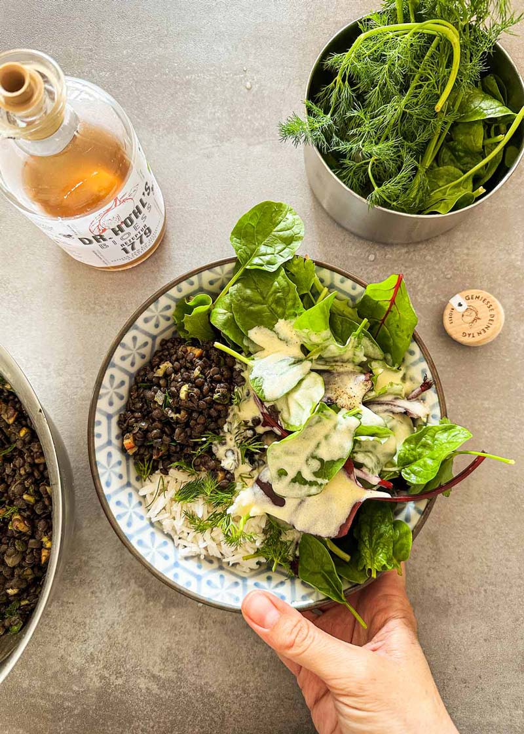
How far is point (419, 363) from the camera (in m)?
0.393
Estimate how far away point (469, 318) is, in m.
0.449
